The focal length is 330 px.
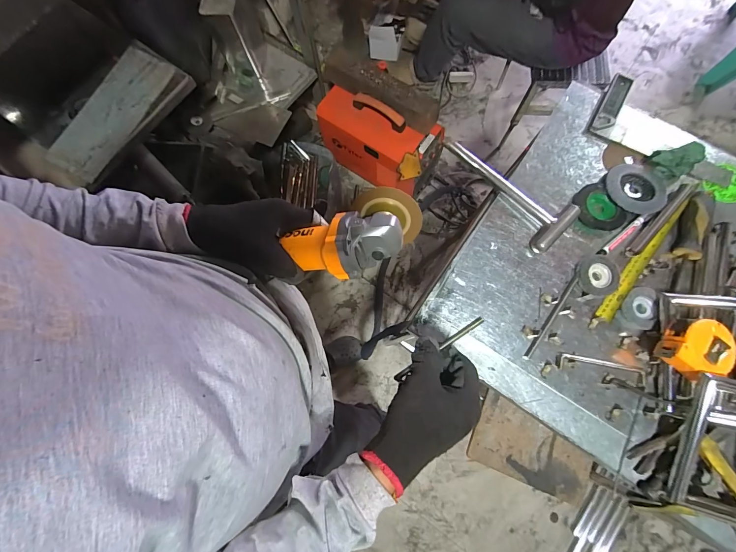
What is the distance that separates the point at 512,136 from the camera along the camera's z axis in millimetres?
1564

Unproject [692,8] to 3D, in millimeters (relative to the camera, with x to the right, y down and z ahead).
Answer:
(1735, -1430, 1767)

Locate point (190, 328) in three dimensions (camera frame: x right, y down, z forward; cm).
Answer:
(-14.8, 4.4, 27.5)

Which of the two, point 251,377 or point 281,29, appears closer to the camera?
point 251,377

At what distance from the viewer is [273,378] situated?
0.320 meters

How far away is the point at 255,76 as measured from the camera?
1221mm

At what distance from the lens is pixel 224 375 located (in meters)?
0.272

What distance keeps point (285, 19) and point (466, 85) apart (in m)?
1.031

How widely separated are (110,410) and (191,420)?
0.168 ft

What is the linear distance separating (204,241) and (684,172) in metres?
0.744

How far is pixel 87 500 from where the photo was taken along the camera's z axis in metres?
0.161

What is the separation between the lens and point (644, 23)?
1.745 m

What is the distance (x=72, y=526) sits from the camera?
155mm

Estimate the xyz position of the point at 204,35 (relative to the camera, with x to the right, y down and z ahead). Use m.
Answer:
(-0.565, -0.832, 1.141)

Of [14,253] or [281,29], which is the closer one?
[14,253]

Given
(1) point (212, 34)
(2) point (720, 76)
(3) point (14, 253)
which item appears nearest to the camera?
(3) point (14, 253)

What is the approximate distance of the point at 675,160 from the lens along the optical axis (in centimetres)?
52.5

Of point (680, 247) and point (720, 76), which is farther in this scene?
point (720, 76)

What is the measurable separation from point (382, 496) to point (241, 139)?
116.4 centimetres

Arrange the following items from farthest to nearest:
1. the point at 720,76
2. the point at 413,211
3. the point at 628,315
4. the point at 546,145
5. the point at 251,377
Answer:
the point at 720,76, the point at 546,145, the point at 628,315, the point at 413,211, the point at 251,377

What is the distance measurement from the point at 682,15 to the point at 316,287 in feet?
7.881

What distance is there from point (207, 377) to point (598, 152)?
0.677m

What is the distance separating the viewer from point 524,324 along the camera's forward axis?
509mm
